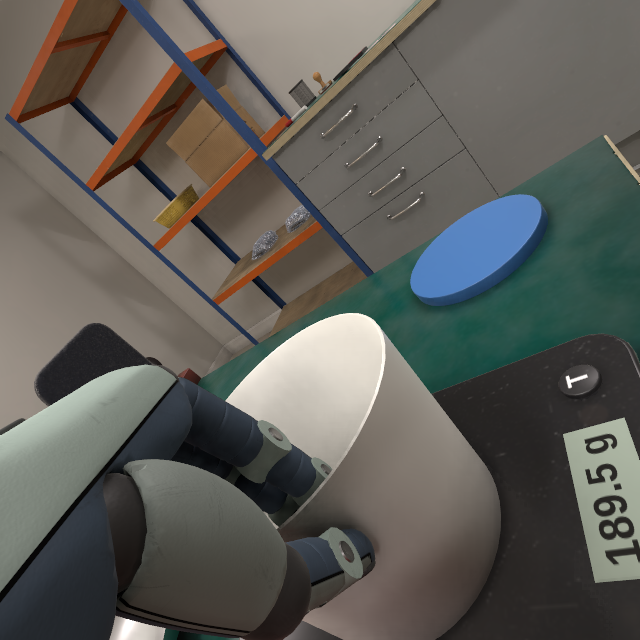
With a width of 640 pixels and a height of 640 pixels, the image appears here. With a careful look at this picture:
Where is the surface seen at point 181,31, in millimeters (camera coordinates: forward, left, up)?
(2126, 650, 1354)

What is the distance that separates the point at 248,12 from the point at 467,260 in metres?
2.15

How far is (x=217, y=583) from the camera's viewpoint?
0.08 m

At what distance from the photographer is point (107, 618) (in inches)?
2.45

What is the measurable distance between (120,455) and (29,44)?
3.04 m

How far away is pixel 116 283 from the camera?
298.0 cm

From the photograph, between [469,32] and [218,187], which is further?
[218,187]

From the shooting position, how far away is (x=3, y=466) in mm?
62

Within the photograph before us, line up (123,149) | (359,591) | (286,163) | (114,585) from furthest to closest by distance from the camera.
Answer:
1. (123,149)
2. (286,163)
3. (359,591)
4. (114,585)

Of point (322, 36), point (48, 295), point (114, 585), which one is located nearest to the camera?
point (114, 585)

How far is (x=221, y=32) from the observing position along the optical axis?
209.0cm

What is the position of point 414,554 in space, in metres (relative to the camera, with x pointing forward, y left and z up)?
(0.153, -0.032, -0.079)

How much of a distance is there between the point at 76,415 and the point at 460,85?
66.85 inches

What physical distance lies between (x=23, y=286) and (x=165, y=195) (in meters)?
0.94

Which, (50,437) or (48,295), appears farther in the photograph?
(48,295)

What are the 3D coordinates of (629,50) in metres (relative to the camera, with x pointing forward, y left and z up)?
(1.340, -0.915, 0.797)

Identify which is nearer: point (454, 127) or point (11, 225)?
point (454, 127)

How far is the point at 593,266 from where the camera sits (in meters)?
0.28

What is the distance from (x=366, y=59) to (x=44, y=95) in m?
1.69

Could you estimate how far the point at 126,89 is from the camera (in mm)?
2361

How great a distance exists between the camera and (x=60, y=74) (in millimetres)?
2178

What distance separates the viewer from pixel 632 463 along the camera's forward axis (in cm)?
16.6

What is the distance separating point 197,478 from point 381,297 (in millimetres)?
392
